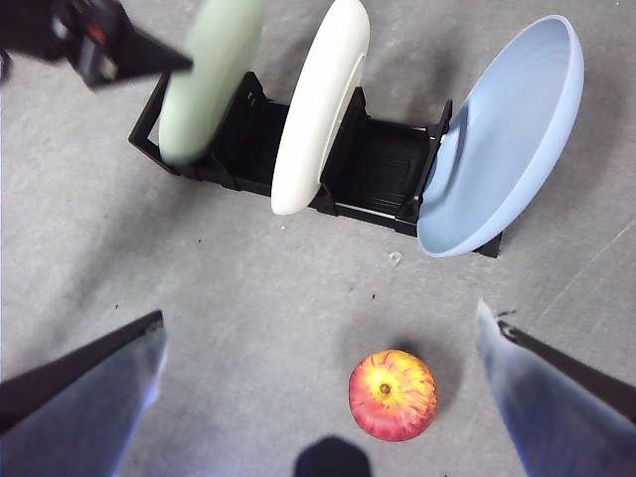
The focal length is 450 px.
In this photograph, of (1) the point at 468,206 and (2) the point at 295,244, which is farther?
(2) the point at 295,244

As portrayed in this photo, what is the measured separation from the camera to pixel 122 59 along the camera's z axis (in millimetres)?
343

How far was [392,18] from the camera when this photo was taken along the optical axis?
1.825 feet

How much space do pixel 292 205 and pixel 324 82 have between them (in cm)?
10.7

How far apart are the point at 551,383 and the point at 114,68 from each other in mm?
360

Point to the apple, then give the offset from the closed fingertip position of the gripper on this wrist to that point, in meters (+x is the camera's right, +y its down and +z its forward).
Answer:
(394, 395), offset (0.053, 0.097, 0.214)

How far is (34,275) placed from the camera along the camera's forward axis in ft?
1.872

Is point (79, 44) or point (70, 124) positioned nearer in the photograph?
point (79, 44)

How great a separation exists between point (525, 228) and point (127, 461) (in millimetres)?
453

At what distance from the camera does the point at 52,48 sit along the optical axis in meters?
0.323

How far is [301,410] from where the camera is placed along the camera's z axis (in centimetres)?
42.2

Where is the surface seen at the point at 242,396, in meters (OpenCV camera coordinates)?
(-0.081, 0.156, 0.441)

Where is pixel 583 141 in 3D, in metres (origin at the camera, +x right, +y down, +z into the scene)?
(0.250, -0.093, 0.436)

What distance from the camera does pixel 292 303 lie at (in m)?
0.461

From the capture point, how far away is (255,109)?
525 millimetres

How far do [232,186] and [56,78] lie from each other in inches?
15.66

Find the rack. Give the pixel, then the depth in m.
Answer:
(368, 169), 0.484 m

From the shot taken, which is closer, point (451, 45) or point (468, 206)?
point (468, 206)

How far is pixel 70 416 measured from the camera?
0.083 metres
